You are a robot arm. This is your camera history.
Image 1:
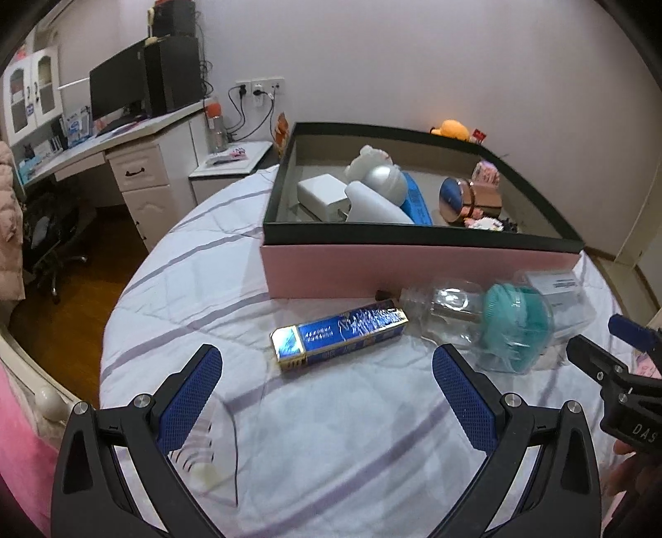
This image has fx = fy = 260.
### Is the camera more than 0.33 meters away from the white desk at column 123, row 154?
Yes.

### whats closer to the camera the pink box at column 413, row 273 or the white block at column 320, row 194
pink box

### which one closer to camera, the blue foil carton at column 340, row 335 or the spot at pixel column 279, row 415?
spot at pixel column 279, row 415

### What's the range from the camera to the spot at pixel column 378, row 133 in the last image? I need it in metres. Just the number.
0.298

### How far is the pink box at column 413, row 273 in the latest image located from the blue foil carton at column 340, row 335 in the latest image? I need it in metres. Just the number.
0.061

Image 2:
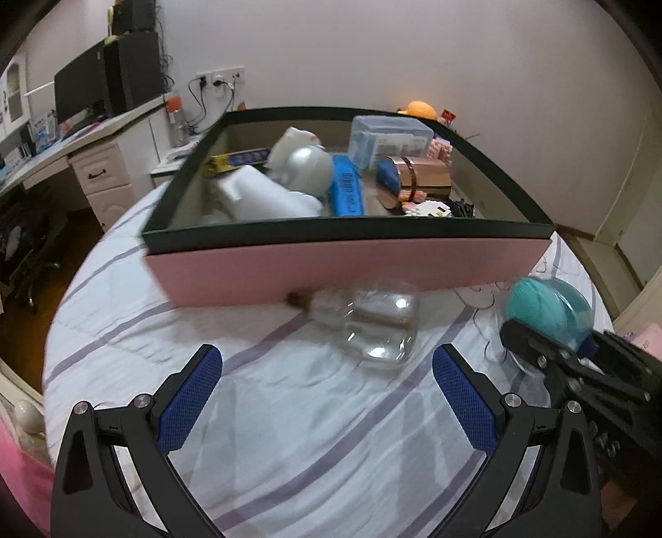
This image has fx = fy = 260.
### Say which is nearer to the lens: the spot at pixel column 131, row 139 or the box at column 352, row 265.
box at column 352, row 265

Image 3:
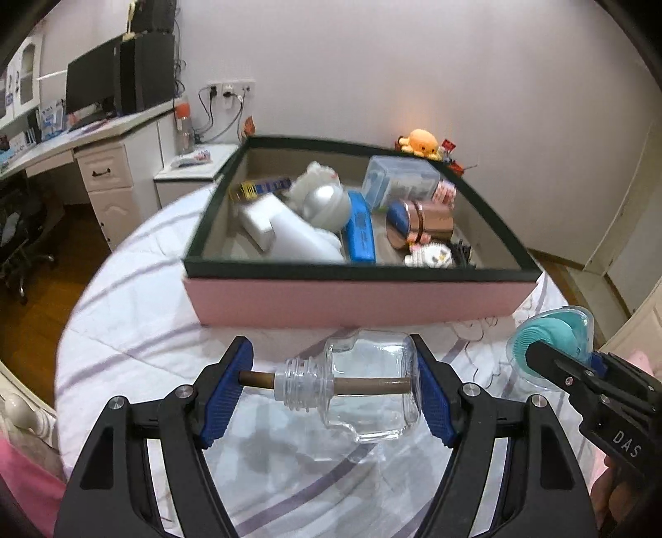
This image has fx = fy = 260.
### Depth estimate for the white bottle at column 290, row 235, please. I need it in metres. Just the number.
0.152

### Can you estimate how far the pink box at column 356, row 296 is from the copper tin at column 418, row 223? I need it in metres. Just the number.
0.109

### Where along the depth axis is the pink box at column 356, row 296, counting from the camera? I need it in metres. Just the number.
0.147

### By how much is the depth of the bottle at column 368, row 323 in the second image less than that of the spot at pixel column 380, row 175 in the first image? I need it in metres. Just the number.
0.069

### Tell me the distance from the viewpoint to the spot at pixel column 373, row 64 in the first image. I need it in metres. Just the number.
0.876

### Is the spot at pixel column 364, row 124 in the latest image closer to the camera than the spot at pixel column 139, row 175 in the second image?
No.

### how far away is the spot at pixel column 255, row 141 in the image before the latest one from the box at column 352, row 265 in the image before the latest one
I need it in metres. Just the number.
0.235

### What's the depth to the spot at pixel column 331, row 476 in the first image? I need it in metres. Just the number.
0.092

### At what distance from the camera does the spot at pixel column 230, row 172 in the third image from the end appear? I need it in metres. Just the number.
0.938

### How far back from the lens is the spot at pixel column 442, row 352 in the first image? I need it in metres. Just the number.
0.097

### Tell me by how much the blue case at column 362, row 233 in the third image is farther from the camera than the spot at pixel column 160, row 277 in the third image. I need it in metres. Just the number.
0.050

